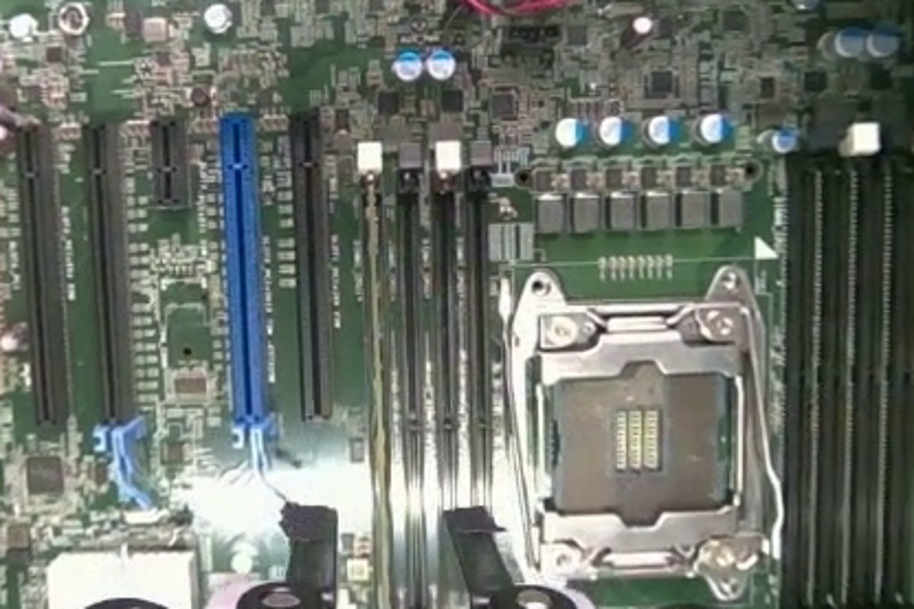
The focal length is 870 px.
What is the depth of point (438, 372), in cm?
26.1
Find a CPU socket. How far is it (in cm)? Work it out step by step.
Pixel: (642, 447)
Opposite edges: (640, 302), (646, 574)
Apparent size = sqrt((646 - 640)^2 + (574 - 302)^2) = 272 px
Real size ≈ 8.4 cm
Depth = focal length * real size / apparent size = 870 * 8.4 / 272 = 26.9 cm
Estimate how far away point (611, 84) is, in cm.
25.3
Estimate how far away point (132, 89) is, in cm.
25.9
